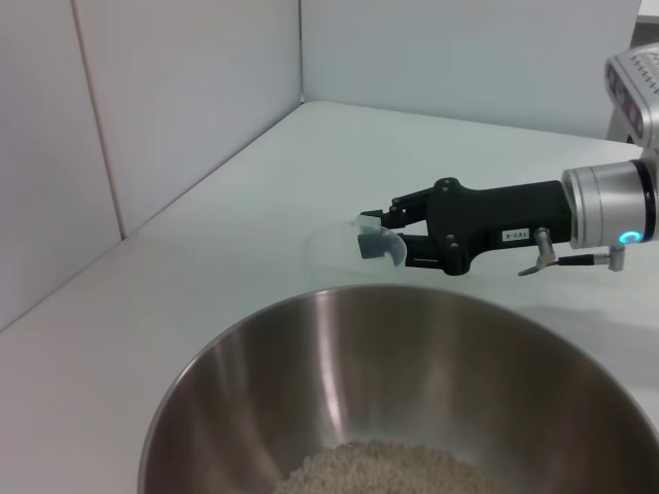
Of the rice near (391, 468) and pixel (653, 25), the one in front from the camera's view is the rice near (391, 468).
The camera's distance to pixel (496, 161) comes out to 69.8 cm.
The photo places pixel (480, 408) at a depth of 36.1 cm.
From pixel (496, 161) to the rice near (391, 468) it is 43.3 cm.
In the real scene, pixel (250, 242) and pixel (139, 51) are separated by 18.7 cm, point to point.
Comparing how far pixel (139, 51) and pixel (497, 400) are from the camera, the nearer is pixel (497, 400).
From pixel (497, 400) to pixel (216, 38) it is 45.9 cm.
Pixel (250, 242) has a depth from the camera of 56.8 cm.
